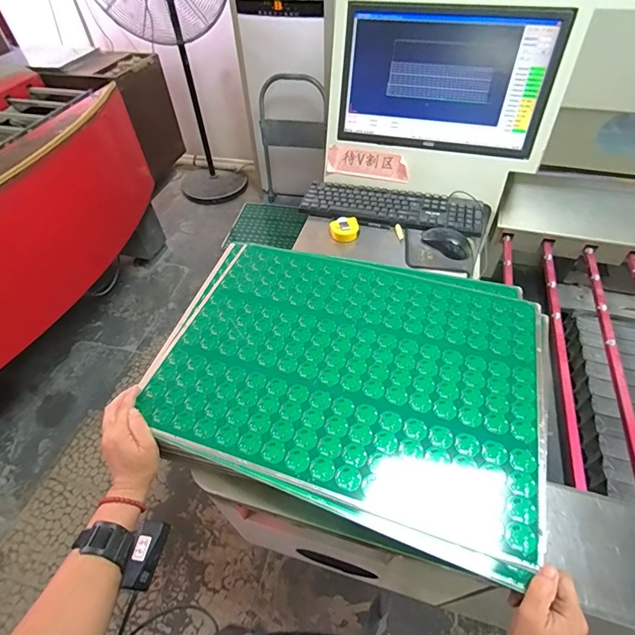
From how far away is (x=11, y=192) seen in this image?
3.419ft

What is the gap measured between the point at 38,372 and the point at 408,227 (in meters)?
1.748

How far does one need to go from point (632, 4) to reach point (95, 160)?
1.506 meters

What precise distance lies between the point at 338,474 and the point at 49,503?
1.390 m

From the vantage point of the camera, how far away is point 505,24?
0.762 metres

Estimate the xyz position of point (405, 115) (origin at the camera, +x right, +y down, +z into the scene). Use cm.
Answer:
(20.4, -46.8, 89.0)

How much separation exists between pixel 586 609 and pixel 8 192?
145.6cm

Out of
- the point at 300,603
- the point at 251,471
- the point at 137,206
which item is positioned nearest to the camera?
the point at 251,471

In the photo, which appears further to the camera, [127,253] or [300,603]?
[127,253]

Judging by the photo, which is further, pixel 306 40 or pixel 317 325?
pixel 306 40

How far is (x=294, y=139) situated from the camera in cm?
202.1

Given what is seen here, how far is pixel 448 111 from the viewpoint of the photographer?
865 millimetres

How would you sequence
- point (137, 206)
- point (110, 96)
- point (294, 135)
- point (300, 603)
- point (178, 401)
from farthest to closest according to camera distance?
point (294, 135) > point (137, 206) > point (110, 96) > point (300, 603) > point (178, 401)

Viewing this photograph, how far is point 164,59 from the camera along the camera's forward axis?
2.035m

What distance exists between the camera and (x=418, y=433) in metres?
0.511

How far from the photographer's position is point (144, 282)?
201.6cm

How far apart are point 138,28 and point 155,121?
1.963 feet

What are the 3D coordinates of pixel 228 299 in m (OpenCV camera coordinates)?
(-0.156, -0.031, 0.675)

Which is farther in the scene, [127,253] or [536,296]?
[127,253]

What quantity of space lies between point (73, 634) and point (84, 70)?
1914 mm

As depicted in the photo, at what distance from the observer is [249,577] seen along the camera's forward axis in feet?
4.008

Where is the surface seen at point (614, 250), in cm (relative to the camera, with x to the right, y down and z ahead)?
(73.7, -16.6, 95.4)

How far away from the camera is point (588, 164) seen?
99.6 cm
